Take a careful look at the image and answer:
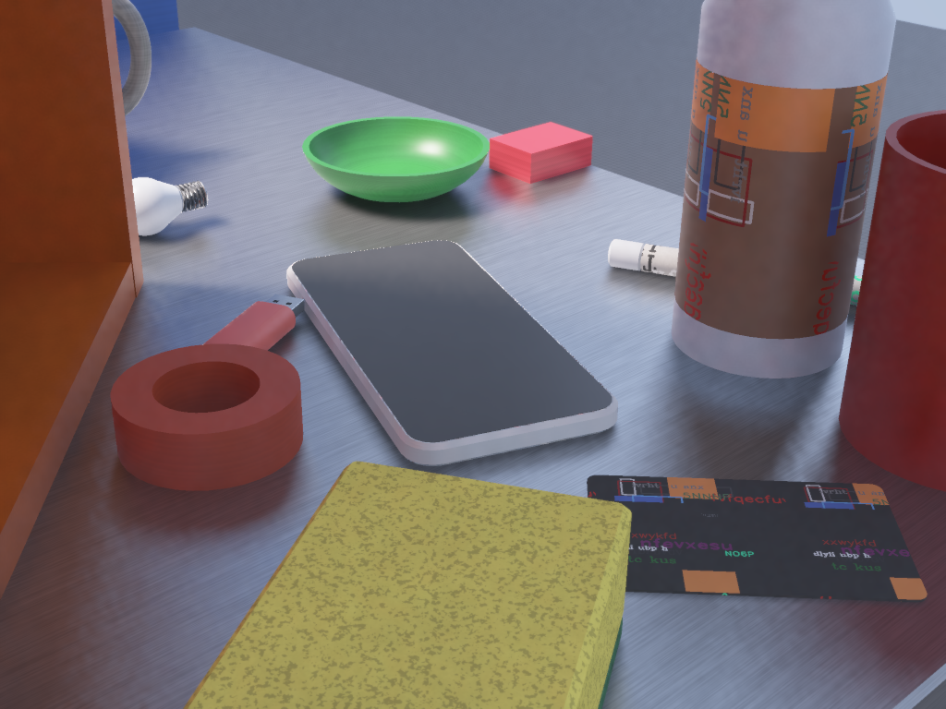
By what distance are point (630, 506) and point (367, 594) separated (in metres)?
0.117

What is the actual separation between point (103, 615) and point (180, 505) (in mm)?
50

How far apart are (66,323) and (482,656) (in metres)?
0.238

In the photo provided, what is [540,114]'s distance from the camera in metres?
3.871

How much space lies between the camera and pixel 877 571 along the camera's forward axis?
13.49 inches

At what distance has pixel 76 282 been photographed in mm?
466

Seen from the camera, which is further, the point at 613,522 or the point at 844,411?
the point at 844,411

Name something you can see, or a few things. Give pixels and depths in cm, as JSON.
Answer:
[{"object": "bulb", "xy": [164, 202], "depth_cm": 53.3}, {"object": "card", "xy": [762, 538], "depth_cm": 35.5}]

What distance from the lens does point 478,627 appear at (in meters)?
0.263

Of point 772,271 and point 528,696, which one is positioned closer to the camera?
point 528,696

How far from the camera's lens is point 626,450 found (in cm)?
39.6

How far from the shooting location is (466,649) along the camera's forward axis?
10.12 inches

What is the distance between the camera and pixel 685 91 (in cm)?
410.9

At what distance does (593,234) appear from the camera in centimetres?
55.1

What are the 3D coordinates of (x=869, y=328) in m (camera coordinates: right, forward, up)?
(0.117, 0.384, 0.008)

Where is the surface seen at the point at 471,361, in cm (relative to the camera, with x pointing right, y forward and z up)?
(0.0, 42.9, -0.2)

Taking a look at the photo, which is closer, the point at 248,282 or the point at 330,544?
the point at 330,544

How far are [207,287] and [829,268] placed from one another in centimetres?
23.1
